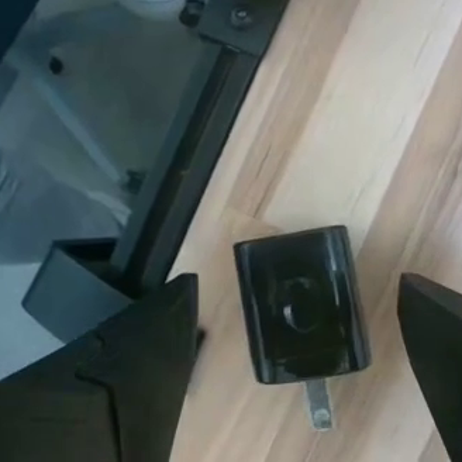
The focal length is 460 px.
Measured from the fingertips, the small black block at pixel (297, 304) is 9 mm away.
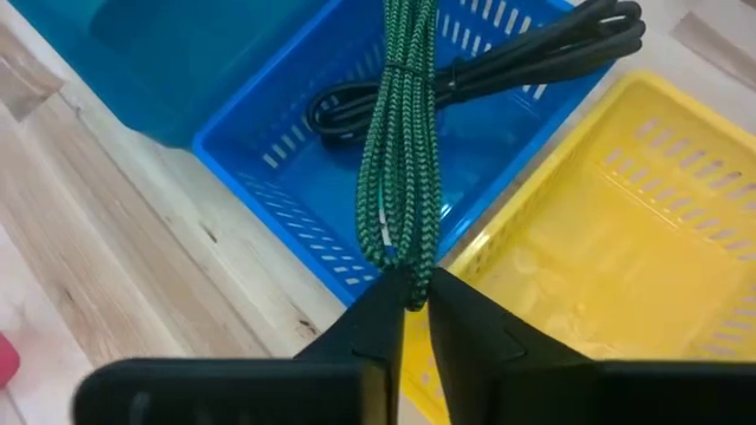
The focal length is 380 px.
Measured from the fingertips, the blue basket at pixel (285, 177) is 130 mm away.
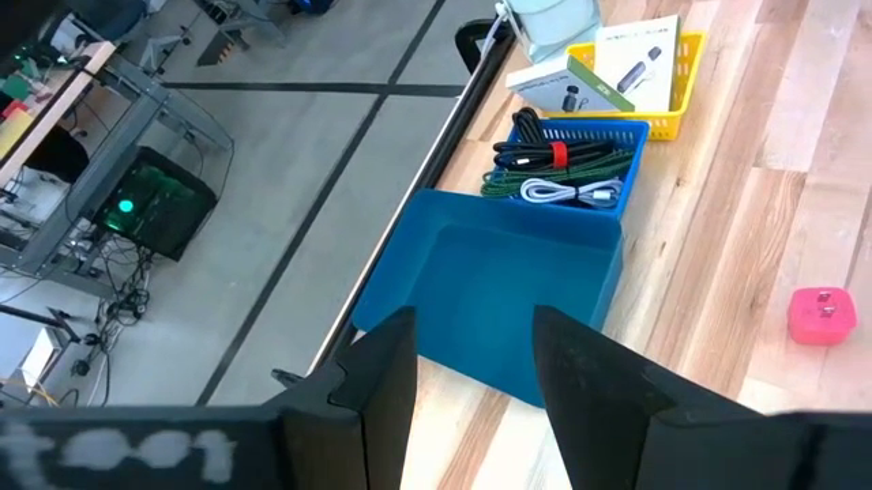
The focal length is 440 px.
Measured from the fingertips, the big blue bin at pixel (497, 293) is 401 mm away.
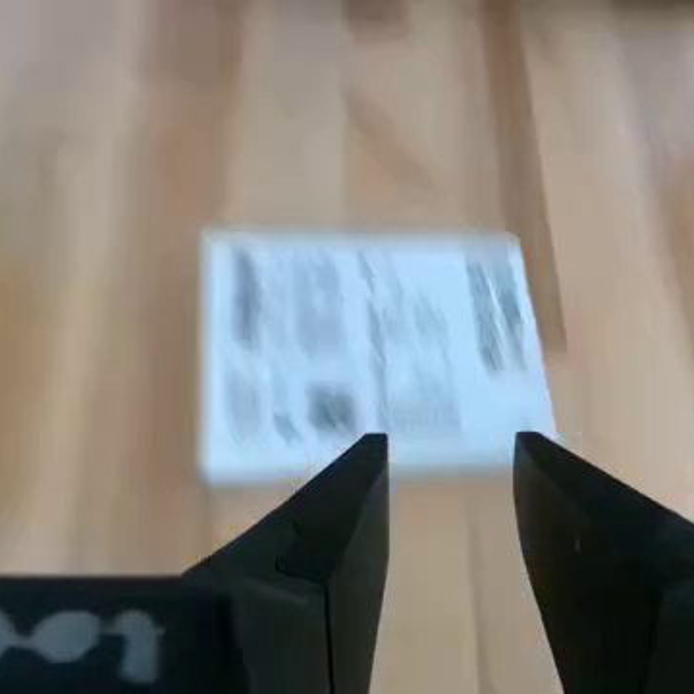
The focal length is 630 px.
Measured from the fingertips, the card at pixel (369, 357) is 107 mm away.
